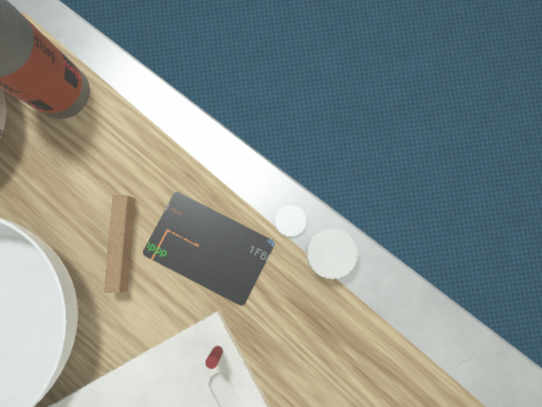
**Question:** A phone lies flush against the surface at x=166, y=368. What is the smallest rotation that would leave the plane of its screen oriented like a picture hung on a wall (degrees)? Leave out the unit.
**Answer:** 90

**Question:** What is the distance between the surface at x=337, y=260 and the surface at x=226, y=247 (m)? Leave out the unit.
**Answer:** 0.083

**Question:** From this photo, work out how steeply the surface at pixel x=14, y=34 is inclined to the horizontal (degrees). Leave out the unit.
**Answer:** 73

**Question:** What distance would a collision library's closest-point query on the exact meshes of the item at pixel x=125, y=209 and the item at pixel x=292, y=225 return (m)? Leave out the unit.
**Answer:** 0.106

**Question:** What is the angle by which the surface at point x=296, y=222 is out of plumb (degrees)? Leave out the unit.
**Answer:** 90

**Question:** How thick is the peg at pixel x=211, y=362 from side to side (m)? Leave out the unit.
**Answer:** 0.008

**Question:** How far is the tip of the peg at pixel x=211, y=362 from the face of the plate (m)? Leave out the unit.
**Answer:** 0.032

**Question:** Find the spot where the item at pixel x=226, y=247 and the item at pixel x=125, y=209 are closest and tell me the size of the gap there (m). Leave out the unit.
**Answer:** 0.009

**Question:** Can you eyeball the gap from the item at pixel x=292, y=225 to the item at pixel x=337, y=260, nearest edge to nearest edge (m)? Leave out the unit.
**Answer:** 0.008

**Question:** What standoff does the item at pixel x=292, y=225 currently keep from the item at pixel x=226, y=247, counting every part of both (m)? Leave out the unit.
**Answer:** 0.008

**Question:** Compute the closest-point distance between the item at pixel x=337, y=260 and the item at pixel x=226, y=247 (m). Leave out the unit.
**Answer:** 0.023

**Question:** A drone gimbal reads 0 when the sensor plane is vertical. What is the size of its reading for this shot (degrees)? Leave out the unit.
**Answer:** 84

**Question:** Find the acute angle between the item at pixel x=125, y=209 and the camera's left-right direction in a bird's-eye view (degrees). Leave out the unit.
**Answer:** 87

